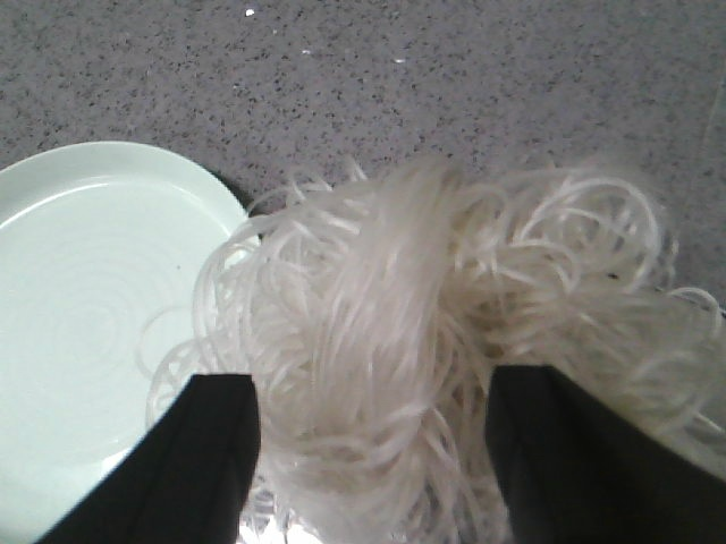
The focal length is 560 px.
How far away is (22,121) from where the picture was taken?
12.27 inches

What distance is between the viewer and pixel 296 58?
0.311m

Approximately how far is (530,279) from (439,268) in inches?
1.10

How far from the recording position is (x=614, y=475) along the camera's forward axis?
7.1cm

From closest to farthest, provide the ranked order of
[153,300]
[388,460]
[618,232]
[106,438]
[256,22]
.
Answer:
1. [388,460]
2. [618,232]
3. [106,438]
4. [153,300]
5. [256,22]

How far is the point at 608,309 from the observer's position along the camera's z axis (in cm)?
16.3

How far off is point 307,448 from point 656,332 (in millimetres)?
105

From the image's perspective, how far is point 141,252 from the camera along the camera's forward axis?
10.66 inches

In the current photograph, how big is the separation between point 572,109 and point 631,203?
0.107m

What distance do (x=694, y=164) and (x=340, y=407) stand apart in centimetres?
21.7

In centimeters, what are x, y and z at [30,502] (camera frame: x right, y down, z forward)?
(-13.4, 9.9, 22.9)

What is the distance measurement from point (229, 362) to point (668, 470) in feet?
0.420

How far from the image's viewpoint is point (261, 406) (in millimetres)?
144

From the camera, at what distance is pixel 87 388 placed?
0.249 m

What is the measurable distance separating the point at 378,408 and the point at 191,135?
205mm

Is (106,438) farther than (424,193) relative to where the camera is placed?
Yes

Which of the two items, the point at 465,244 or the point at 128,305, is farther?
the point at 128,305

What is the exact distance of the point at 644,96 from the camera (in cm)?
28.2

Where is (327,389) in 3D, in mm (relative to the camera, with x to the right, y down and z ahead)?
(-9, 35, 151)

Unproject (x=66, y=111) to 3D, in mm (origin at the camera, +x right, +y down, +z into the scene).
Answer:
(-162, -81, 311)

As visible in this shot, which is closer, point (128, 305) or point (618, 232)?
point (618, 232)

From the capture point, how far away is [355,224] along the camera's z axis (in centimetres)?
16.1

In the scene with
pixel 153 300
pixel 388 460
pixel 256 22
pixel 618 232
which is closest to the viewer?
pixel 388 460
